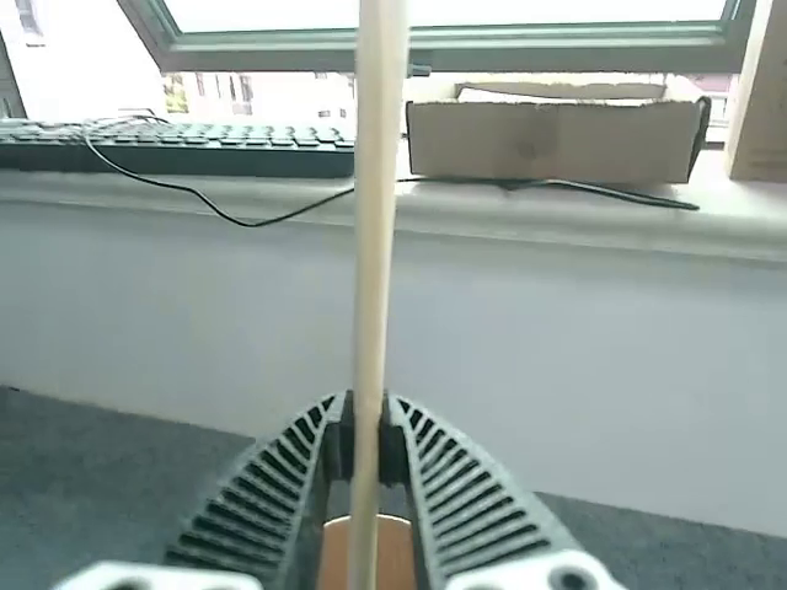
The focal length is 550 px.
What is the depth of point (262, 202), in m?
0.418
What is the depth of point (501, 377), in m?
0.449
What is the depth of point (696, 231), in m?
0.338
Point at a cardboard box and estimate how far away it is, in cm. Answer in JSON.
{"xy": [553, 129], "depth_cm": 34.3}
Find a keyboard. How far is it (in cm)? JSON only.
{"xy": [174, 134], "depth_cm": 44.9}
